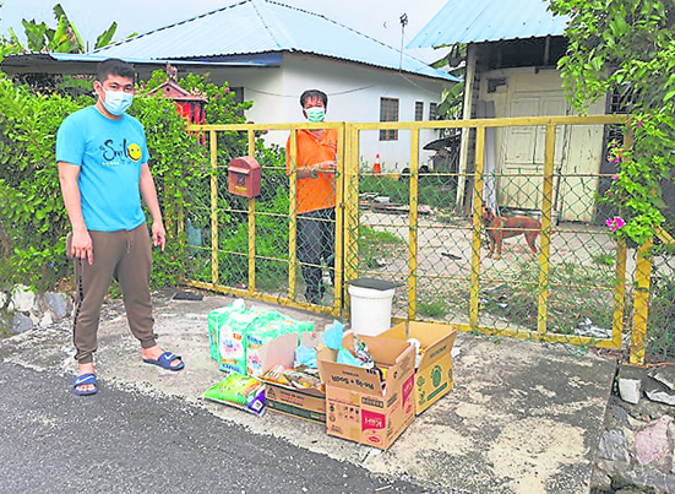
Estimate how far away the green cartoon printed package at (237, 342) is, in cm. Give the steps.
Edge pixels: (244, 310), (232, 372)
True span ≈ 37.8 cm
Apparent span = √((244 − 232)² + (372 − 310)²) = 63 px
Focal length ≈ 600 px
Distance = focal length × true span ÷ apparent span = 600 × 37.8 ÷ 63 = 360.0 cm
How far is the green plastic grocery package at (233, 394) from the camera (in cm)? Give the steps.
Edge pixels: (205, 391), (265, 408)
True span ≈ 33.8 cm
Apparent span = √((265 − 205)² + (408 − 391)²) = 62 px
Distance = focal length × true span ÷ apparent span = 600 × 33.8 ÷ 62 = 327.1 cm
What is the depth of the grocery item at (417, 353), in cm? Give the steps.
Edge pixels: (410, 338), (417, 369)
True span ≈ 18.0 cm
Apparent span = √((417 − 410)² + (369 − 338)²) = 32 px
Distance = focal length × true span ÷ apparent span = 600 × 18.0 ÷ 32 = 337.5 cm
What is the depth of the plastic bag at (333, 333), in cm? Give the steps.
Edge pixels: (335, 320), (335, 350)
True span ≈ 15.5 cm
Apparent span = 350 − 320 = 30 px
Distance = focal length × true span ÷ apparent span = 600 × 15.5 ÷ 30 = 310.0 cm
